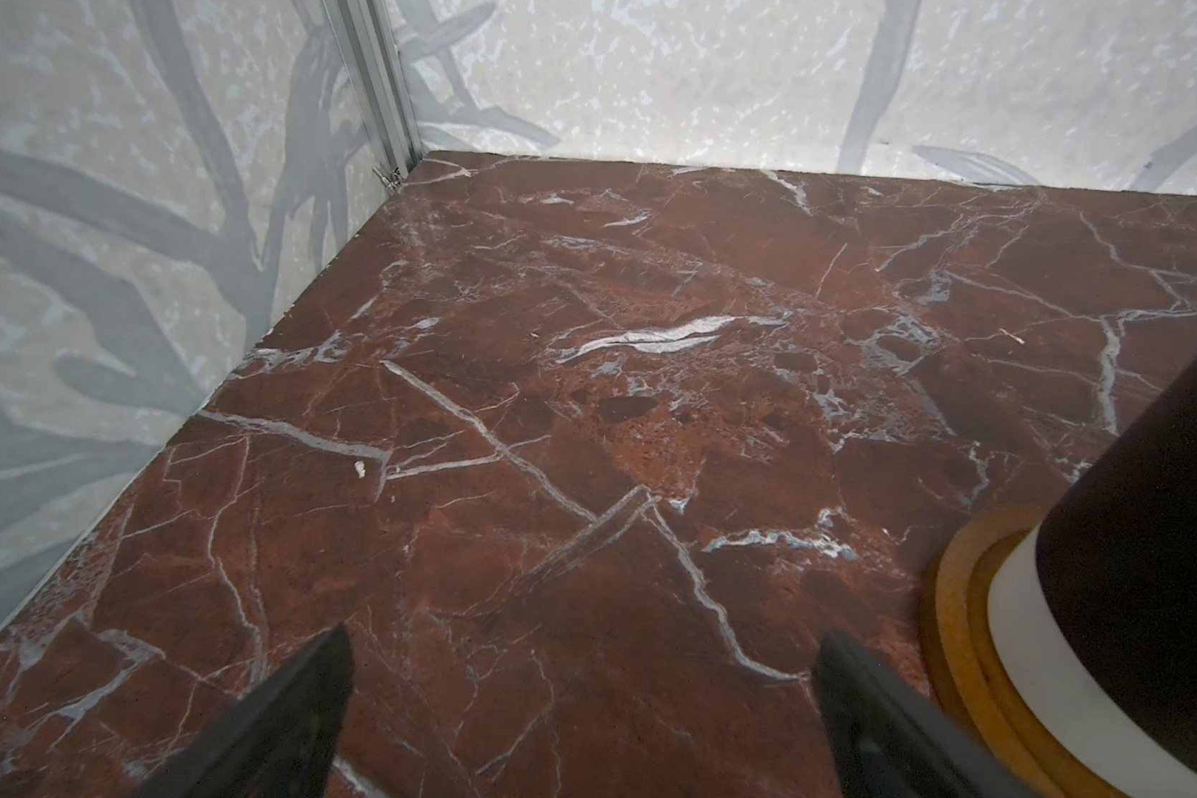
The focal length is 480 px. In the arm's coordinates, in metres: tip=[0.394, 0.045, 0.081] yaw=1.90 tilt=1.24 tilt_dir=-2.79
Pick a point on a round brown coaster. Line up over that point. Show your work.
Round brown coaster: pixel (977, 694)
Where the gripper would land: (590, 743)
Error right in the picture ≈ 0.115 m
Error up in the picture ≈ 0.007 m
Picture right, in the arm's axes = (cos(yaw), sin(yaw)) = (cos(1.90), sin(1.90)) = (-0.323, 0.946)
Picture up, in the arm's axes = (-sin(yaw), cos(yaw)) = (-0.946, -0.323)
Move = error right * picture right + error up * picture up = 0.115 * (-0.323, 0.946) + 0.007 * (-0.946, -0.323) = (-0.044, 0.107) m
Target = tip + move = (0.394, 0.045) + (-0.044, 0.107) = (0.350, 0.152) m
Distance to move = sqrt((-0.044)^2 + 0.107^2) = 0.116 m
Lined up before moving (within 0.02 m)? 0.116 >= 0.02, so no
